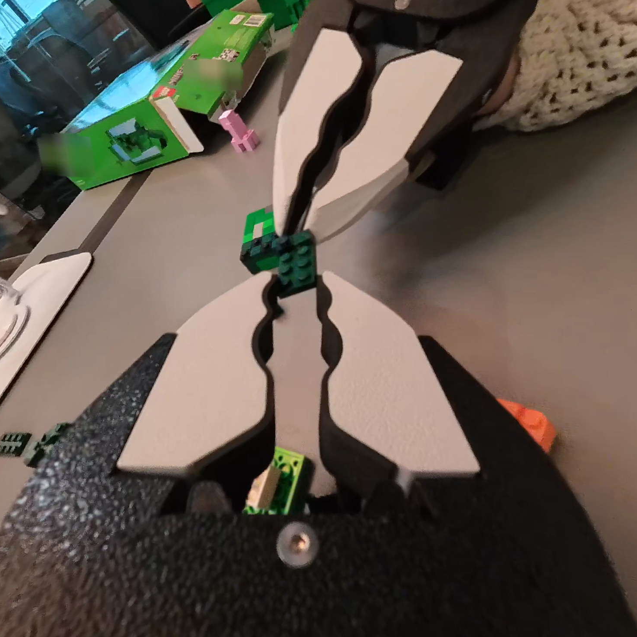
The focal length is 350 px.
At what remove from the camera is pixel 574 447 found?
123mm

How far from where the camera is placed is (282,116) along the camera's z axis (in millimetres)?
153

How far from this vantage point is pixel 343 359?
0.088 metres

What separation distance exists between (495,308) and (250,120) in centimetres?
36.9

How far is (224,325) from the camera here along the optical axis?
0.317 feet

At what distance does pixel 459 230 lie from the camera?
0.622 feet

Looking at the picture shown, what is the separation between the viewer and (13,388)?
29.3 cm

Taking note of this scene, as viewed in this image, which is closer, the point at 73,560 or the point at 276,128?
the point at 73,560

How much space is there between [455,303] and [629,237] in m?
0.071

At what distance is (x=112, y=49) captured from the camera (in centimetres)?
291.8

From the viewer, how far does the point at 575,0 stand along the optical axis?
171 mm

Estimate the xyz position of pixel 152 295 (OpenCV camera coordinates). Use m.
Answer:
(-0.139, -0.021, 0.281)

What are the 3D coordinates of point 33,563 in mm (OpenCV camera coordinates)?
(-41, 35, 50)

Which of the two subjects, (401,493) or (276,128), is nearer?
(401,493)

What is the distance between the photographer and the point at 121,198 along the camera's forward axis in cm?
43.8

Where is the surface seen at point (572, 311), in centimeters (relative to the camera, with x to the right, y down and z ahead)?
(9.9, -0.4, 14.6)

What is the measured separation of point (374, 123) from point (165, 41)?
1381mm

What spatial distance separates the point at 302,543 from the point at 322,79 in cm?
16.7

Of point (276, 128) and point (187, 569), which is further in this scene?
point (276, 128)

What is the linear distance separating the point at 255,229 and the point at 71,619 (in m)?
0.222

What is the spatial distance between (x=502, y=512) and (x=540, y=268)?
0.132m
